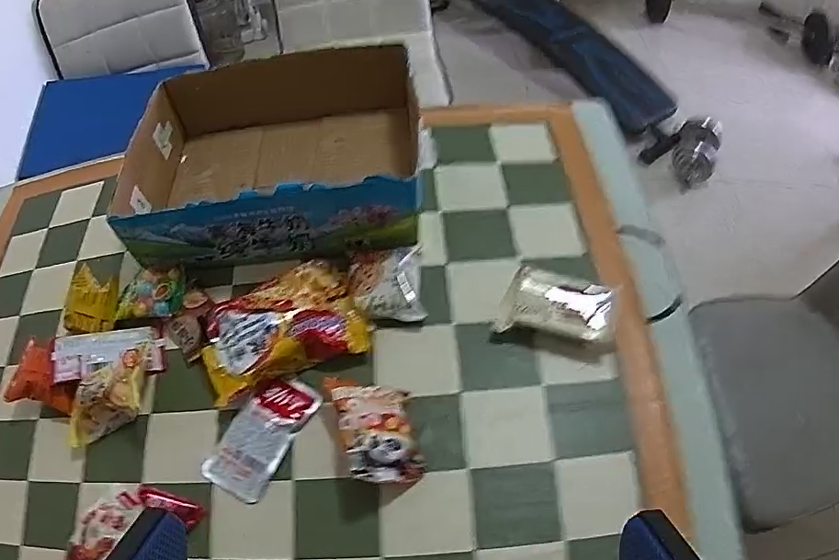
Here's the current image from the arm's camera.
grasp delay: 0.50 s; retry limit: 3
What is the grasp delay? 0.50 s
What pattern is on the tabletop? Green and white checks
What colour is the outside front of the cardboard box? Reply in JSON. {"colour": "blue"}
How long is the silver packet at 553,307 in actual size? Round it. 12 centimeters
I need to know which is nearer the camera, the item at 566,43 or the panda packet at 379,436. the panda packet
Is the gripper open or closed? The gripper is open.
